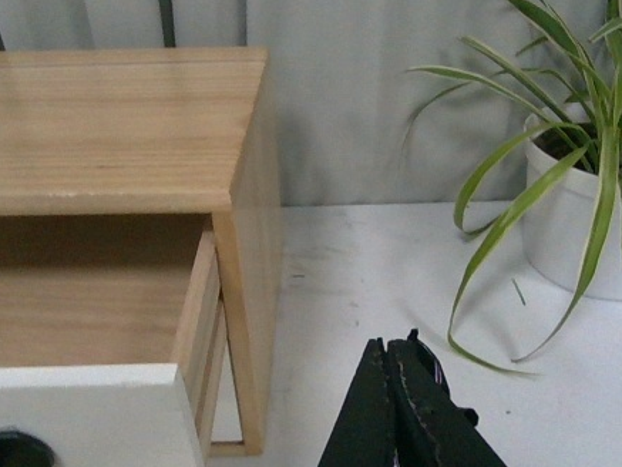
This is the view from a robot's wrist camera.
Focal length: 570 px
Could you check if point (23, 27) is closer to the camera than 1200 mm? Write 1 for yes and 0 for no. 1
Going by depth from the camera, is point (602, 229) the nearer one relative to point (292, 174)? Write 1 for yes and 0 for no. 1
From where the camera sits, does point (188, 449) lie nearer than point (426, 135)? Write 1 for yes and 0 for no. 1
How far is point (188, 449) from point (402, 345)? 151 mm
